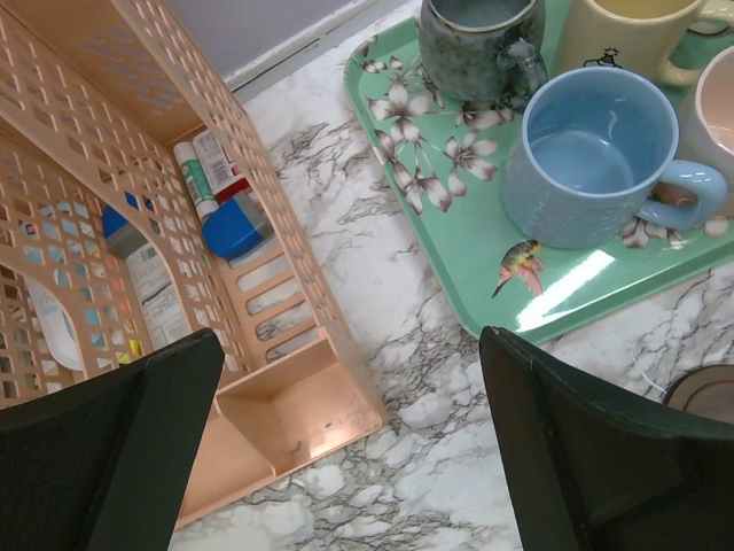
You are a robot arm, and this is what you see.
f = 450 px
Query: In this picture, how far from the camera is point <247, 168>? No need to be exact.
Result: Close to 12 inches.
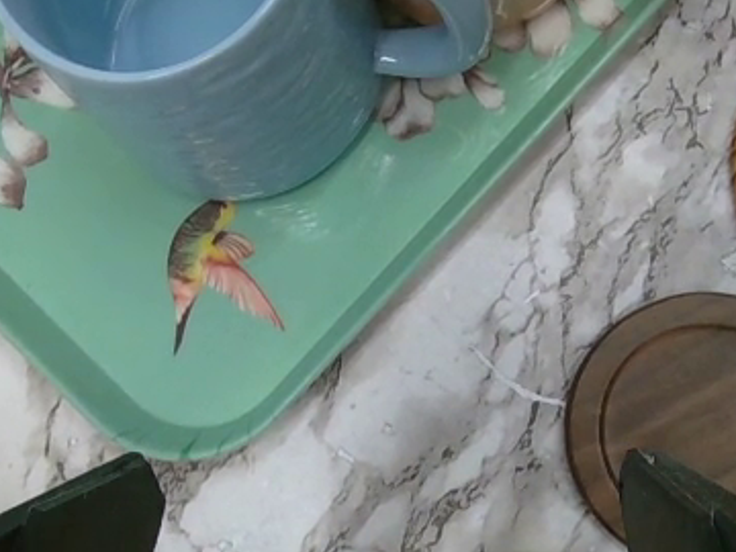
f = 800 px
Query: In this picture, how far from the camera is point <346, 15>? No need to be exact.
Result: Close to 10 inches.
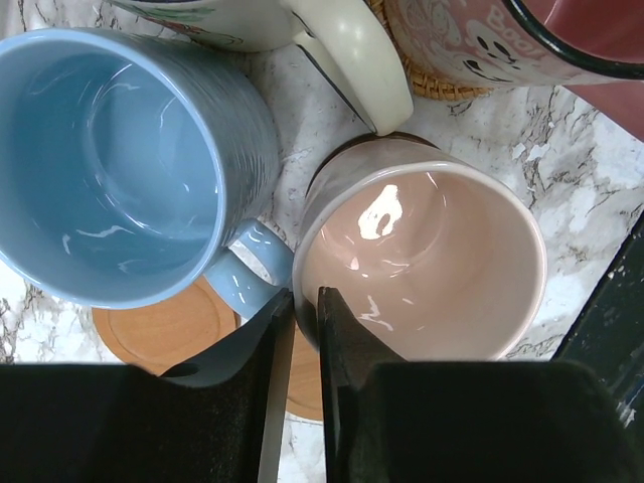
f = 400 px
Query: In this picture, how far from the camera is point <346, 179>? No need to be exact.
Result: Close to 5 inches.
